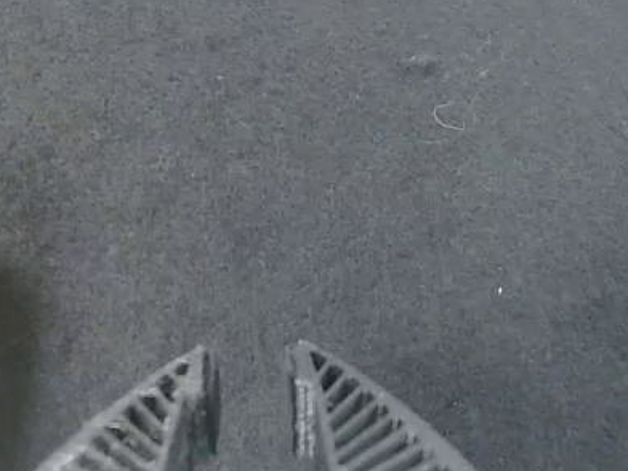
1. Of the two, the surface at <604, 441> and the surface at <583, 196>, which one is farther back?
The surface at <583, 196> sits farther back.
2. Okay, how far behind the surface at <112, 466> does the surface at <314, 56> sit in meters?
My estimate is 0.136 m.
3. Is the surface at <394, 213> more than 0.1 m from where the picture was taken? Yes or no?
Yes
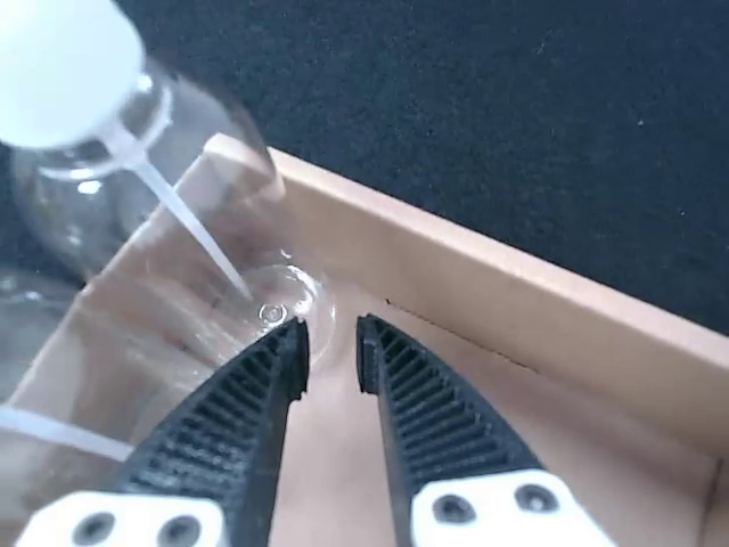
4. Of the two, the surface at <636, 406> and the surface at <418, 470>, which one is farther back?
The surface at <636, 406> sits farther back.
5. Okay, how far behind the surface at <627, 340> does the surface at <636, 220> sit in meters?
My estimate is 0.051 m.
6. Is the surface at <524, 267> more than 0.2 m from where the picture was taken? Yes or no?
No
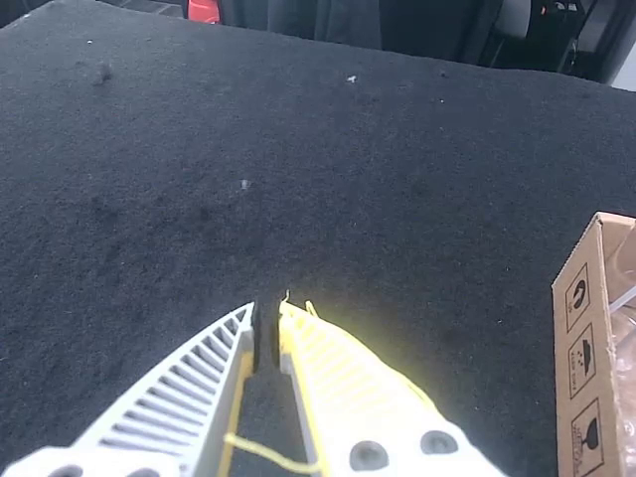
7. Of the two, the surface at <264, 268> and the surface at <296, 123>, which one is farther back?
The surface at <296, 123> sits farther back.
8. Okay, how far behind the surface at <166, 266> does the surface at <371, 197> sit in meters?
My estimate is 0.045 m.
9. Is the surface at <387, 222> more than 0.17 m from where the picture was taken? Yes or no?
Yes
